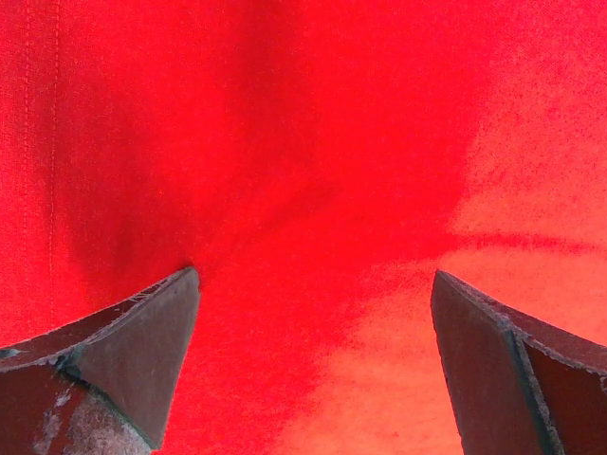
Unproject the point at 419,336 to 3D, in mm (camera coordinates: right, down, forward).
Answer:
(59, 55, 204)

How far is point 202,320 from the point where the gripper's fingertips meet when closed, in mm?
50

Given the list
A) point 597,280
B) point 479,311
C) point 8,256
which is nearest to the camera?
point 479,311

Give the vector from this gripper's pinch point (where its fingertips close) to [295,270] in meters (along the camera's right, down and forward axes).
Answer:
(-0.006, -0.001, 0.018)

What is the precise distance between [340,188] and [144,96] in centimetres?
7.5

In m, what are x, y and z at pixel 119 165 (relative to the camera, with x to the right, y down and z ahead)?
(-0.059, -0.020, 0.133)

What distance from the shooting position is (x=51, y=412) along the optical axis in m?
0.07

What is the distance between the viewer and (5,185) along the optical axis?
12.6 centimetres

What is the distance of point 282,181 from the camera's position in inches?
5.93

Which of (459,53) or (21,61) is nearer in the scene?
(21,61)

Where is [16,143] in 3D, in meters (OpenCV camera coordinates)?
(-0.085, -0.025, 0.122)

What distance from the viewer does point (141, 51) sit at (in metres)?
0.12

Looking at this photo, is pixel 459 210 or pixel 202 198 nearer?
pixel 202 198

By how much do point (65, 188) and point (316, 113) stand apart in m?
0.09

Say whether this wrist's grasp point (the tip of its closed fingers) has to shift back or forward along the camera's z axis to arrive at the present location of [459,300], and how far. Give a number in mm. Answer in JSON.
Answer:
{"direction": "back", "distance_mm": 31}

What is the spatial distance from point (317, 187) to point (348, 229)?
2.4 centimetres

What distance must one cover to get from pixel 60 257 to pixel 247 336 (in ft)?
0.25

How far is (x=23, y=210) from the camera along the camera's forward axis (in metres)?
0.13

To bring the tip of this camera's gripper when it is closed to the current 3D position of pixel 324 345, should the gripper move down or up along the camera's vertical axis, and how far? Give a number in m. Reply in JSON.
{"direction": "down", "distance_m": 0.036}

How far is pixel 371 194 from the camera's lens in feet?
0.54

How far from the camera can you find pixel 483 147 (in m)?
0.17

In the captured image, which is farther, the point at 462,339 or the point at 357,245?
the point at 357,245

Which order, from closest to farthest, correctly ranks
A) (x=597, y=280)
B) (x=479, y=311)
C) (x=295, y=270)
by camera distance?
(x=479, y=311) → (x=295, y=270) → (x=597, y=280)

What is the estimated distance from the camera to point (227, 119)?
0.448 ft

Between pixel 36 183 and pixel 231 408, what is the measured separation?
0.405ft

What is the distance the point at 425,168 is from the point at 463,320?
0.237ft

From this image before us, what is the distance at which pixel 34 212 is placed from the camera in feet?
0.43
